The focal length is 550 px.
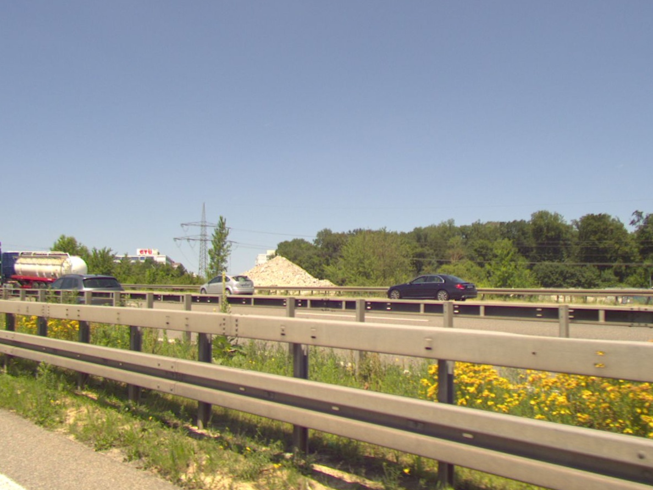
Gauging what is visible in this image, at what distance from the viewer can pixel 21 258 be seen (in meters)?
44.5

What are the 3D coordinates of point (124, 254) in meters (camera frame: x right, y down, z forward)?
(-26.52, 1.23, 72.80)

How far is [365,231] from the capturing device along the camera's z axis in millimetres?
70957

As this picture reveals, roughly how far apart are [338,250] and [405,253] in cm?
959

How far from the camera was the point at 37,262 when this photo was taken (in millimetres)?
41368

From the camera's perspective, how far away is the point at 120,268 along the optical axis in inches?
2771

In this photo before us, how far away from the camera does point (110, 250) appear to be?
7739cm

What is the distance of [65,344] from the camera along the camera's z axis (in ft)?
36.5

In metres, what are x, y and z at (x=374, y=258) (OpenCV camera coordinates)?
(5.92, 1.66, 67.50)

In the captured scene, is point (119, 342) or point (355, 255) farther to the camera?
point (355, 255)

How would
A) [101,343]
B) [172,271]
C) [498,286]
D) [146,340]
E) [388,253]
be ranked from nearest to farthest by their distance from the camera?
[146,340] → [101,343] → [498,286] → [172,271] → [388,253]

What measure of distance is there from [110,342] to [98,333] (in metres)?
0.28

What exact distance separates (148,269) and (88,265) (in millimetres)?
29261

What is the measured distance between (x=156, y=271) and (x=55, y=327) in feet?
188

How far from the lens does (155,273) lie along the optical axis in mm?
66500

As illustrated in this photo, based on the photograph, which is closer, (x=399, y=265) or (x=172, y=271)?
(x=172, y=271)

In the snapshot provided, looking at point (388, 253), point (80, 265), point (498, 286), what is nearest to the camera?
point (498, 286)

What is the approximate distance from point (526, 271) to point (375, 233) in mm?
25185

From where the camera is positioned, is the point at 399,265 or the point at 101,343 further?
the point at 399,265

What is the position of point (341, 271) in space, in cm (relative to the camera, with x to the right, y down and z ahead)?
(195, 338, 6919)

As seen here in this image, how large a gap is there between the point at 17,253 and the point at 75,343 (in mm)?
38598

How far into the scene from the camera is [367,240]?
68.7 metres

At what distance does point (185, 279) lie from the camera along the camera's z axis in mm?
59735
